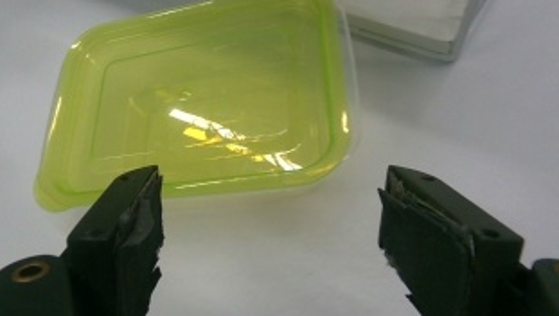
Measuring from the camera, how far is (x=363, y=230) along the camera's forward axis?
19.7 centimetres

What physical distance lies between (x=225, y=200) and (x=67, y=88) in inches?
4.23

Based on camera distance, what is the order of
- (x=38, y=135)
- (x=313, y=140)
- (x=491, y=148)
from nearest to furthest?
(x=313, y=140) → (x=491, y=148) → (x=38, y=135)

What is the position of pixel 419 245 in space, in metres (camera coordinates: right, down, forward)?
(0.030, 0.019, 0.086)

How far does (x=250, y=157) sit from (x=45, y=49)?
0.232 metres

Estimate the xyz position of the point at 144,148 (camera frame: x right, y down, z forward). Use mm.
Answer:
(-67, -5, 188)

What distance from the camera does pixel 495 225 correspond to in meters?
0.074

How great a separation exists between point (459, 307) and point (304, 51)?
0.143 m

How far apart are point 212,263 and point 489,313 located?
154 millimetres

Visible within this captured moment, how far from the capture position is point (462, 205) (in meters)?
0.082

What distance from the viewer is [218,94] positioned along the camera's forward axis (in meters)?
0.192

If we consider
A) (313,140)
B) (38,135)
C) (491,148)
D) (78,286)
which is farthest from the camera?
(38,135)

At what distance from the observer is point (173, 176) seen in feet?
0.584

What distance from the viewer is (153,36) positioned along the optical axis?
0.693ft

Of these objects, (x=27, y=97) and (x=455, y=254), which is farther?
(x=27, y=97)

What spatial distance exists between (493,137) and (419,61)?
0.057 metres

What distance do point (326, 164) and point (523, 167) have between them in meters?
0.103

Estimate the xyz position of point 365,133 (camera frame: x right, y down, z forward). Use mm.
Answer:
(46, -13, 218)

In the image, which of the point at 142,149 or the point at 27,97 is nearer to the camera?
the point at 142,149

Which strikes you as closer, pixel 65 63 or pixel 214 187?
pixel 214 187

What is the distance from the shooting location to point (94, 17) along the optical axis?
0.303 m

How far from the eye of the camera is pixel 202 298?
198mm

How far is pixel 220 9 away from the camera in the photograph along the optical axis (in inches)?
8.20
